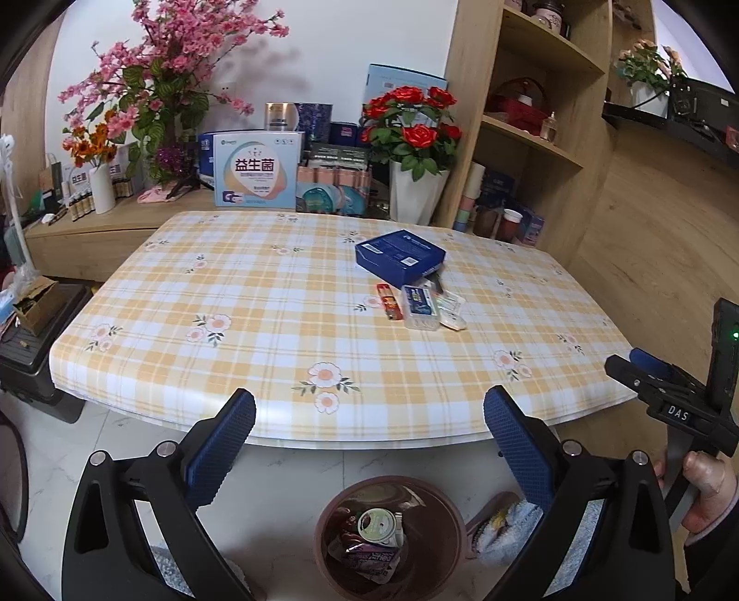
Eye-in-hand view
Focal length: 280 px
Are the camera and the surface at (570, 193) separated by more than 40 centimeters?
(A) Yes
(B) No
A

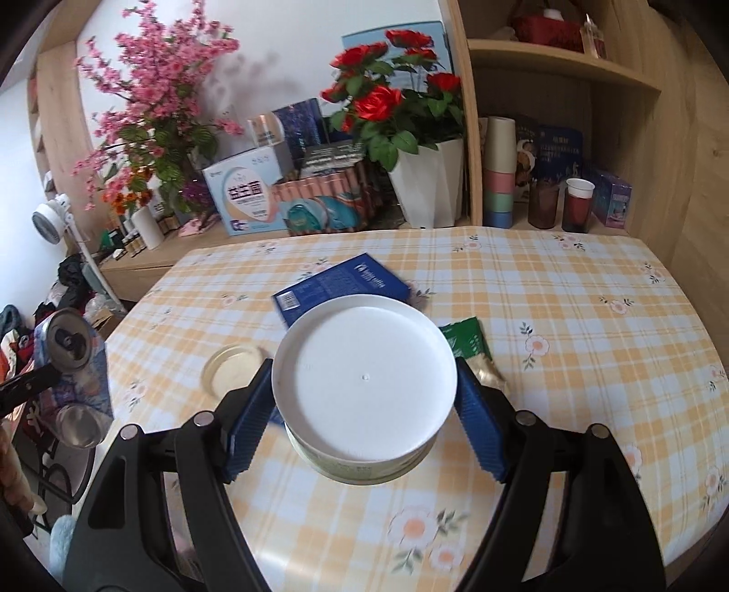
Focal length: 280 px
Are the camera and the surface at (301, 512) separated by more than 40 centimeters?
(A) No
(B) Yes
A

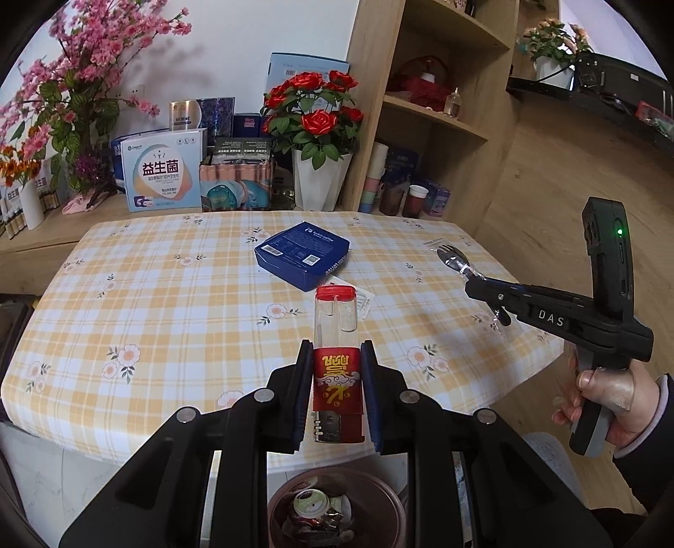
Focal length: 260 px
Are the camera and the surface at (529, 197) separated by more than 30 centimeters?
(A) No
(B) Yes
B

